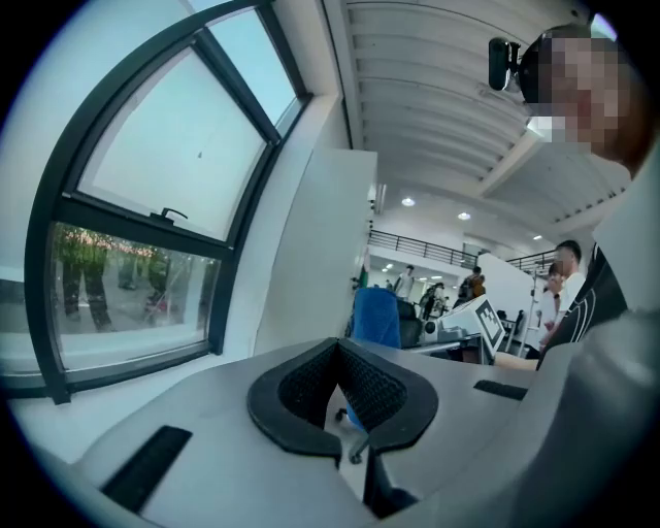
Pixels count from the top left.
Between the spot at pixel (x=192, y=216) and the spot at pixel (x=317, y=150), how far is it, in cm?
about 83.2 centimeters
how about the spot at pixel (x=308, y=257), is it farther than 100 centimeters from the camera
no
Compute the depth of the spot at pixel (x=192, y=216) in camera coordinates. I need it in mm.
about 603 millimeters
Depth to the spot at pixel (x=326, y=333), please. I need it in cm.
about 72.2 centimeters
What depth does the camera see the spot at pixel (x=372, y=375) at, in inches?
about 2.7 inches
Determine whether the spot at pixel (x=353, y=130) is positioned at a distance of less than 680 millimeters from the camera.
no
